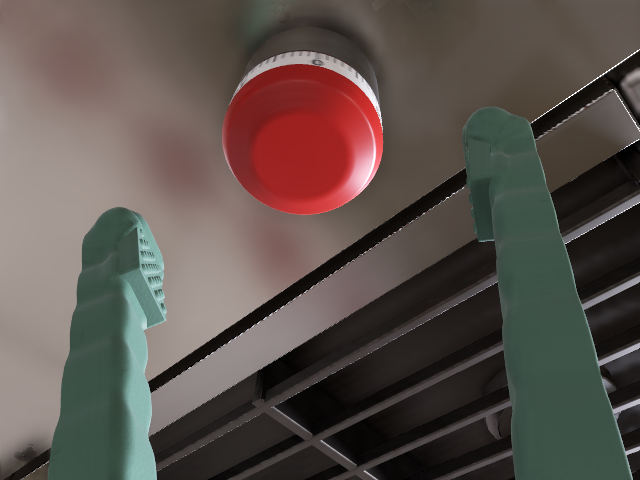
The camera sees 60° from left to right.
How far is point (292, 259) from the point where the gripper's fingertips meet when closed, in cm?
14.5

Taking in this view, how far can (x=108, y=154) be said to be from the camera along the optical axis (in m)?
0.28

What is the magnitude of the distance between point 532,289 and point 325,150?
0.12 m

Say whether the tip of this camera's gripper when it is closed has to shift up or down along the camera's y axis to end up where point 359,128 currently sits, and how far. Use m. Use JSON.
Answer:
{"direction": "up", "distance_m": 0.026}

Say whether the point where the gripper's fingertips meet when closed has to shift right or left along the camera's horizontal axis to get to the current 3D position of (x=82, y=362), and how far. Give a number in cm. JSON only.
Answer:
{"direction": "left", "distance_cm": 4.1}

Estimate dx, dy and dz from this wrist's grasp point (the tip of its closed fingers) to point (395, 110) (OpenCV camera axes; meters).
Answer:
(0.039, -0.046, 0.087)

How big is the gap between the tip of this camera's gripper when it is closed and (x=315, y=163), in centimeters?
3.8

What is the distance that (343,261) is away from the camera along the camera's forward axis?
319 mm

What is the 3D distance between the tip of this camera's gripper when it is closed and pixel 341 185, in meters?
0.04

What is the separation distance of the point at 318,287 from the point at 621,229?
179 mm

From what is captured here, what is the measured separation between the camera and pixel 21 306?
34.7 centimetres

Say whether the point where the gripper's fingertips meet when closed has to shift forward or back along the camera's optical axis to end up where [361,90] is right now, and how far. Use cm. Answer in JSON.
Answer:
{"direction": "forward", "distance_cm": 2.9}

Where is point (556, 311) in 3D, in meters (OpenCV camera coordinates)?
(0.036, 0.011, 0.086)

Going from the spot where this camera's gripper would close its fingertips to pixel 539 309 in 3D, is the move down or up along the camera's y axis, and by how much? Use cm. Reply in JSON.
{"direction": "down", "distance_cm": 2.5}

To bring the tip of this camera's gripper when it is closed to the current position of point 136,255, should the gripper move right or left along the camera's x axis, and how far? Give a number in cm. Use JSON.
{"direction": "left", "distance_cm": 4.3}

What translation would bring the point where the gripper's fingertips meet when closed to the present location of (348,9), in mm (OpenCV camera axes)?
(16, -82, 61)

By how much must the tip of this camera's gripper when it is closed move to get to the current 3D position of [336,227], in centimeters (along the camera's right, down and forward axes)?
(1.3, 0.8, 12.8)

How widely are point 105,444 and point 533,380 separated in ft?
0.21

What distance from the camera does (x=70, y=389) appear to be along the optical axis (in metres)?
0.10

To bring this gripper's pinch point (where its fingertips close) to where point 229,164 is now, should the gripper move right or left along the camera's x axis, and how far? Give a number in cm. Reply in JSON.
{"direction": "left", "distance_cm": 3.1}
